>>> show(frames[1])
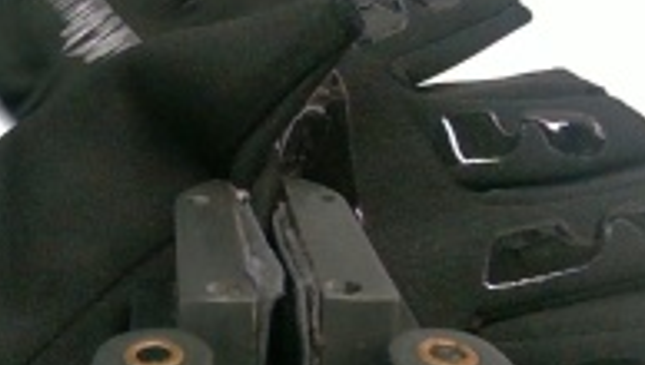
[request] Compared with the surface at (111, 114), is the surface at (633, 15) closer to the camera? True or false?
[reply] False.
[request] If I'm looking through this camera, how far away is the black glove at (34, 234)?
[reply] About 123mm.
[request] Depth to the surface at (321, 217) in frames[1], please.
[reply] About 98mm.
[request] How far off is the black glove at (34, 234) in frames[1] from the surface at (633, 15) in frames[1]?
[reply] About 228mm.
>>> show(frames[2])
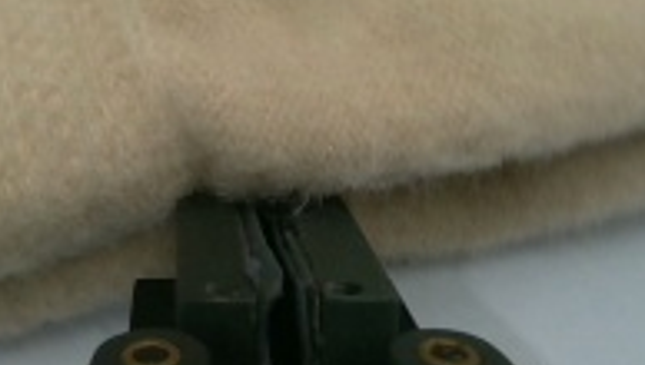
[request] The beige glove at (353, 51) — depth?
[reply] About 96mm.
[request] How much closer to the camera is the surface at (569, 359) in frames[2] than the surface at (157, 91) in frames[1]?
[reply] 28mm.
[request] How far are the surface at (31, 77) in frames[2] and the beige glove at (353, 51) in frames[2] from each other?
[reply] About 42mm.
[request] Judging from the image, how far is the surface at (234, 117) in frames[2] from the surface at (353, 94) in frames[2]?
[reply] About 15mm.
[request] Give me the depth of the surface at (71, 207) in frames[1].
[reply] About 125mm.
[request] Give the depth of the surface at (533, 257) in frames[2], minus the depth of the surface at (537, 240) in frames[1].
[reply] -27mm.
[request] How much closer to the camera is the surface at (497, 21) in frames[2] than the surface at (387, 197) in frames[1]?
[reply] 36mm.
